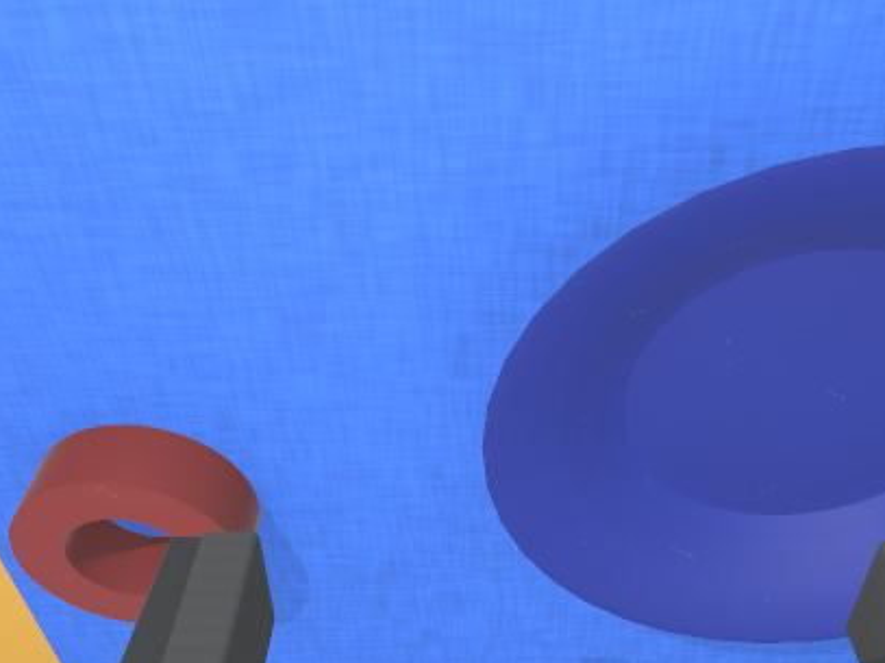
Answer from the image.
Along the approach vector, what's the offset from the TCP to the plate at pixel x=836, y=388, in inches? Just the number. 3.5
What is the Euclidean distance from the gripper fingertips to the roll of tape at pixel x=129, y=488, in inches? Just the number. 5.5
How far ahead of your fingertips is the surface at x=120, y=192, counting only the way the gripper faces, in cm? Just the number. 9.3
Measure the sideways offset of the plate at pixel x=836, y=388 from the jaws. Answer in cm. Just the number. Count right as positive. 7.2
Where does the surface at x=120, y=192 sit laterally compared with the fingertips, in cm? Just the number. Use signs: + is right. -8.4
